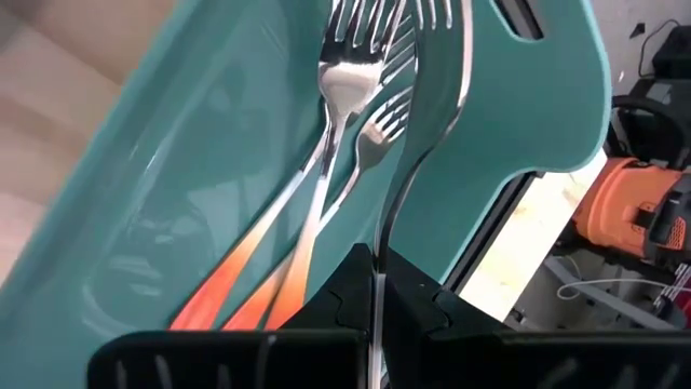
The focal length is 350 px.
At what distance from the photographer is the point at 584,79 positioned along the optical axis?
128 mm

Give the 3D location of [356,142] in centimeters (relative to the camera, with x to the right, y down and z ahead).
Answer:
(0.7, -2.6, 16.8)

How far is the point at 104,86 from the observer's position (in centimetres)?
11.9

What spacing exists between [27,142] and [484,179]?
17.4 centimetres

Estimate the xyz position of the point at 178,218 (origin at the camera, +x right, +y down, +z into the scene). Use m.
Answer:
(-0.068, 0.009, 0.144)

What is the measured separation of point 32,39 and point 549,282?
233.9 centimetres

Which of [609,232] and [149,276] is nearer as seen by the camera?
[149,276]

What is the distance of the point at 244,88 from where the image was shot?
0.140 m

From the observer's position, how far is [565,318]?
7.333 feet

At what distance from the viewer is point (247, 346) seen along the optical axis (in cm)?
3.4

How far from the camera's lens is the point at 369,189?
18.3 centimetres

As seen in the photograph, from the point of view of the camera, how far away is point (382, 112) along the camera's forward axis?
0.167m

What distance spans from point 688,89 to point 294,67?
2406 mm

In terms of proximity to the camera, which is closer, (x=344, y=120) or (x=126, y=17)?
(x=126, y=17)

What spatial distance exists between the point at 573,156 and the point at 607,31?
199.8 centimetres

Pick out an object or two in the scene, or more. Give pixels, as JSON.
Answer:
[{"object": "tines", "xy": [433, 16]}, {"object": "fork", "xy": [424, 75]}]

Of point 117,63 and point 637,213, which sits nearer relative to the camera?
point 117,63

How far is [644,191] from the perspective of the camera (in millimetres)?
1608
